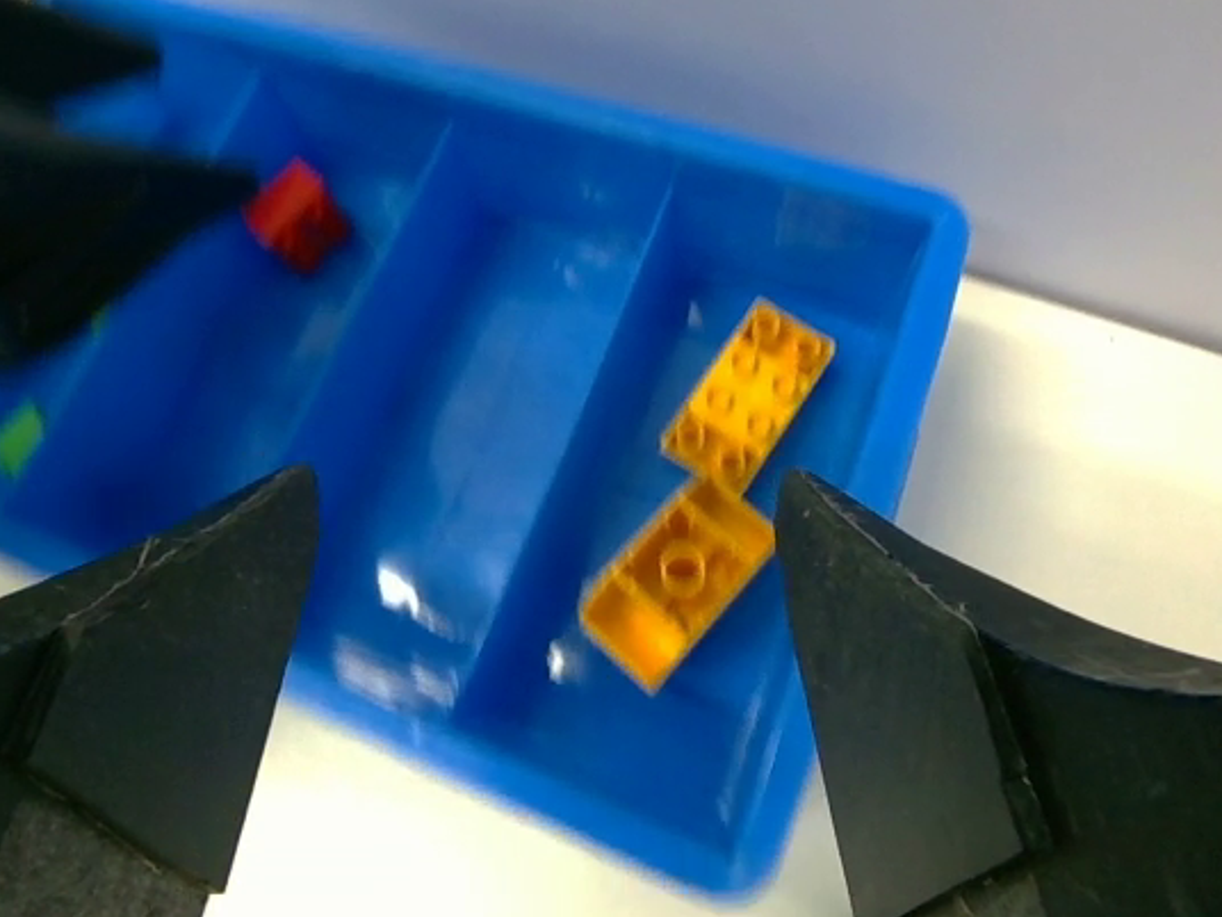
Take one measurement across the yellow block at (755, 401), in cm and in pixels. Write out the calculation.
Physical span ≈ 3.2 cm
Edges: (709, 370), (788, 423)
Span in pixels = √((788 − 709)² + (423 − 370)²) = 95 px
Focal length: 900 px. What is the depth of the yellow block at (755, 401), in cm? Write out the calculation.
Distance from the camera = focal length × physical span ÷ span in pixels = 900 × 3.2 ÷ 95 = 30.3 cm
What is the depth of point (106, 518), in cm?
32.9
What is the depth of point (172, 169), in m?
0.23
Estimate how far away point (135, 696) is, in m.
0.09
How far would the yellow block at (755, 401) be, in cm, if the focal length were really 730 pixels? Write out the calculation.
Distance from the camera = focal length × physical span ÷ span in pixels = 730 × 3.2 ÷ 95 = 24.6 cm
